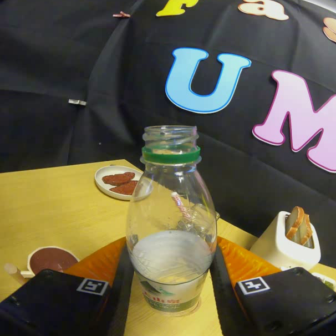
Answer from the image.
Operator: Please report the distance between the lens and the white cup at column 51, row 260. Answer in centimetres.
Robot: 18.8 cm
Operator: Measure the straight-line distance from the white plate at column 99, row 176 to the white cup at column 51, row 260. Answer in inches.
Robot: 17.4 in
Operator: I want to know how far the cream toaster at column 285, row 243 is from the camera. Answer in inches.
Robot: 10.1 in
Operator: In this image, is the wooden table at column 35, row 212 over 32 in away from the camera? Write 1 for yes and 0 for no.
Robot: 0
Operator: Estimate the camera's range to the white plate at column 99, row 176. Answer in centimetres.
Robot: 60.6 cm
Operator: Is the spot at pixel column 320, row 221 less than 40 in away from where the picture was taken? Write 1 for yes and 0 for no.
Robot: 1
